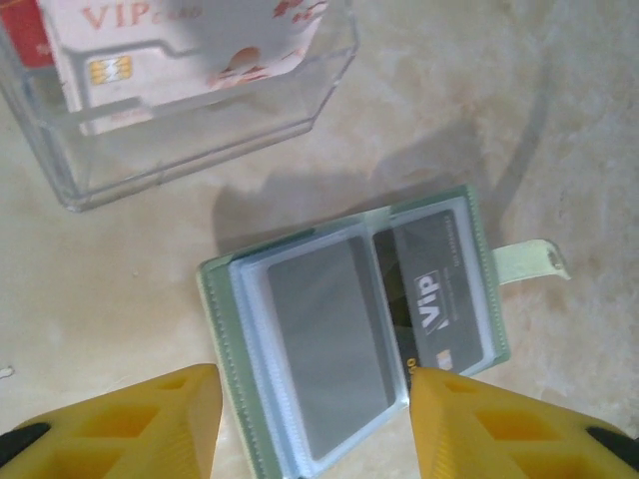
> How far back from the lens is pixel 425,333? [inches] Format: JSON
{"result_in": 7.8}
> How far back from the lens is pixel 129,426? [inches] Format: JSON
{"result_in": 2.9}
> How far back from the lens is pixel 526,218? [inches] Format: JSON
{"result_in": 10.8}
